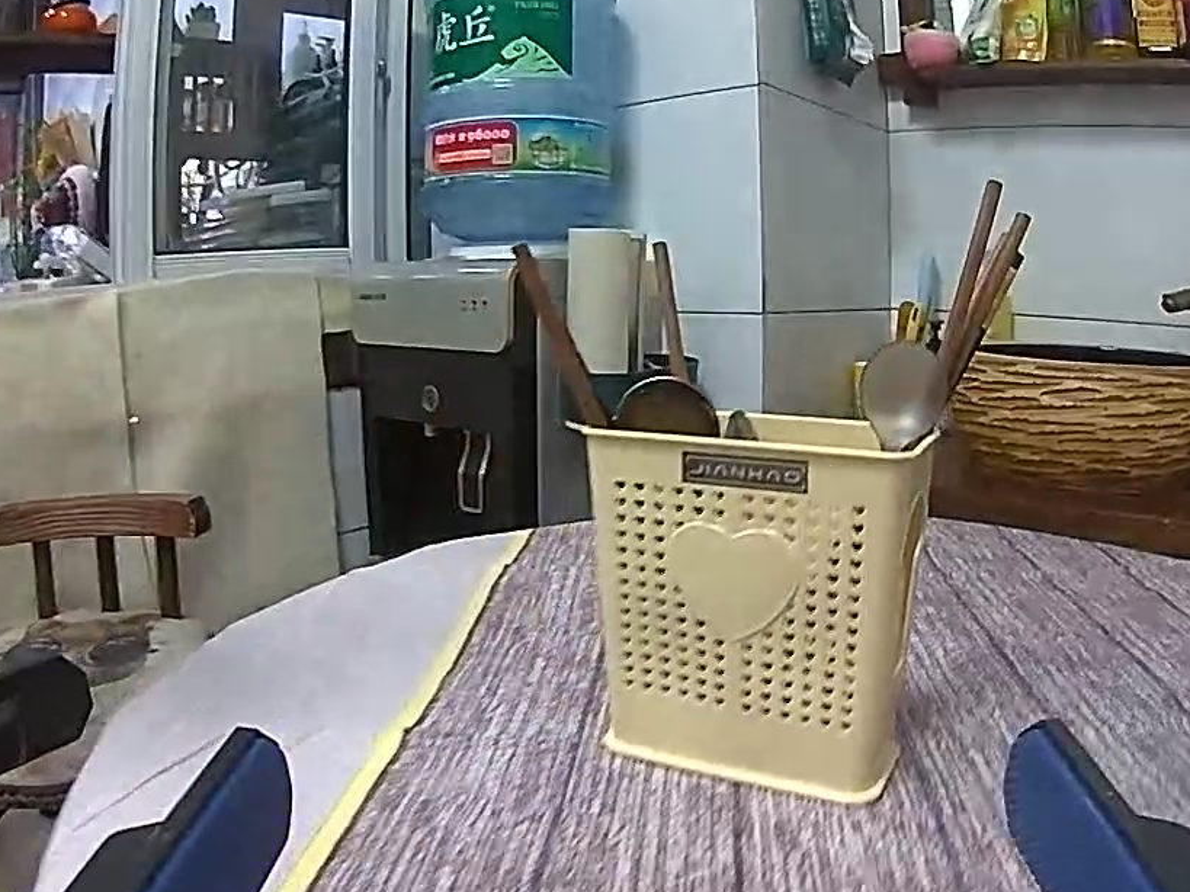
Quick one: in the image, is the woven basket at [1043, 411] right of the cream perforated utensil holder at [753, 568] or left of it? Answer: right
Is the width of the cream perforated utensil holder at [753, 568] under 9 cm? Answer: no
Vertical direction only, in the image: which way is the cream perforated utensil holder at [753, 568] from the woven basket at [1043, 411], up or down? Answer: down
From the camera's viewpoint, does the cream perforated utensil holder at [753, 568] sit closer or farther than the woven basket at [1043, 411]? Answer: closer
